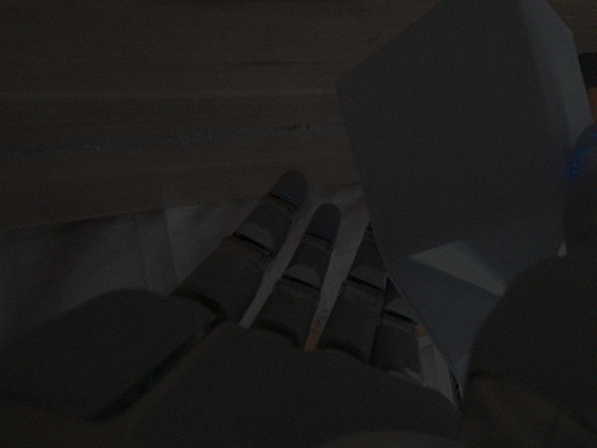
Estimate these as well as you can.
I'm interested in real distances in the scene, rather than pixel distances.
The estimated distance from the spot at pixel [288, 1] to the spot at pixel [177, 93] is 12cm.
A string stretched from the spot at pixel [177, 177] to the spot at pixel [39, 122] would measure 18cm.
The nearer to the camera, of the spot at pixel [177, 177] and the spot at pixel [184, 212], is the spot at pixel [177, 177].
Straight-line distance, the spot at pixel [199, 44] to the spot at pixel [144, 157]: 19cm.
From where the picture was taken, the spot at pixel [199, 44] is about 26cm away.
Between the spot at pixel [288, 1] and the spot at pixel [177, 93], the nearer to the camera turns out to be the spot at pixel [288, 1].
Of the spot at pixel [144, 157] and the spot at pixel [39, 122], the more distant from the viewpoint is the spot at pixel [144, 157].
